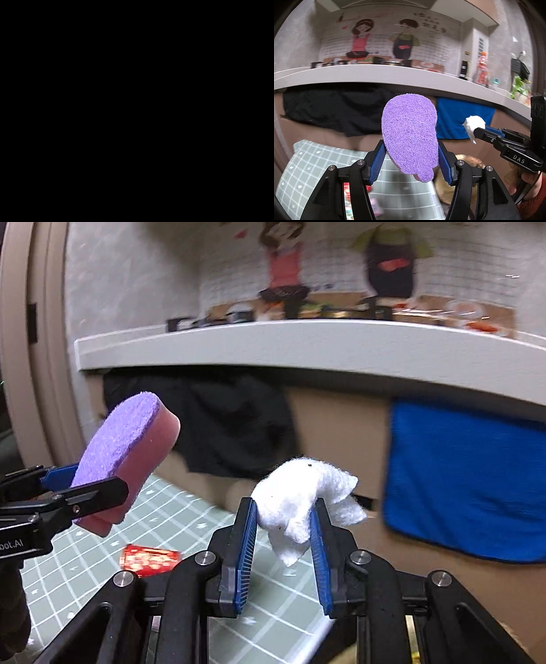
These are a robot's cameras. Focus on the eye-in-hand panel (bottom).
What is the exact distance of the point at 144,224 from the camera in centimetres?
73.3

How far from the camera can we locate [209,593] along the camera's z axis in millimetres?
67

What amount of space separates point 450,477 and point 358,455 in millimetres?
116

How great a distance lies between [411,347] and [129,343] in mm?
518

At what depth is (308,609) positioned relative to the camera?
30.9 cm

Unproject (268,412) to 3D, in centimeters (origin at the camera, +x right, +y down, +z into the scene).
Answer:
(-0.7, -3.9, 34.2)

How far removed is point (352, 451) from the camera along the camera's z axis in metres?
0.32

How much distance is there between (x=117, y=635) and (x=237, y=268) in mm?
1172

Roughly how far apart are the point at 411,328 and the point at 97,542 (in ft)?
1.94

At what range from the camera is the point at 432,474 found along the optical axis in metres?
0.26

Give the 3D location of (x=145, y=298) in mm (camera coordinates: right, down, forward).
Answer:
(-510, -567, 883)

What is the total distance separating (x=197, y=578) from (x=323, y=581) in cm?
3.7

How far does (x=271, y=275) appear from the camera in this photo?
0.87m

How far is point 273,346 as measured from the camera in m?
0.30

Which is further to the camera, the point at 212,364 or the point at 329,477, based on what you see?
the point at 212,364

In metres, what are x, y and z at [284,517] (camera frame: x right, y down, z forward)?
(0.005, 0.034, 0.121)

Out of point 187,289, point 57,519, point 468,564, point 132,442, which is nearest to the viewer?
point 57,519

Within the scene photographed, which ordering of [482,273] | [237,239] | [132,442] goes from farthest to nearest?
[237,239], [482,273], [132,442]

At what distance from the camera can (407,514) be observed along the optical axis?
0.29 m

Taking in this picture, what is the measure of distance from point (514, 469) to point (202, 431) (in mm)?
450

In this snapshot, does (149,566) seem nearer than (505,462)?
No

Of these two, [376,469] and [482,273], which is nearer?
[376,469]

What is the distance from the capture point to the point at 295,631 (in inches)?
10.98
